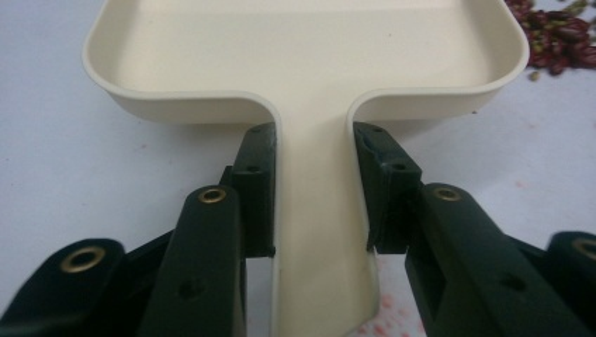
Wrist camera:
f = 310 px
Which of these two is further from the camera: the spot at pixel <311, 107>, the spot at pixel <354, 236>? the spot at pixel <311, 107>
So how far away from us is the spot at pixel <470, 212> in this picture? 6.2 centimeters
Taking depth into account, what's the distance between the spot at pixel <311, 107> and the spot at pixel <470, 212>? 7.4 centimeters
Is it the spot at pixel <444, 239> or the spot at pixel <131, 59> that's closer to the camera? the spot at pixel <444, 239>
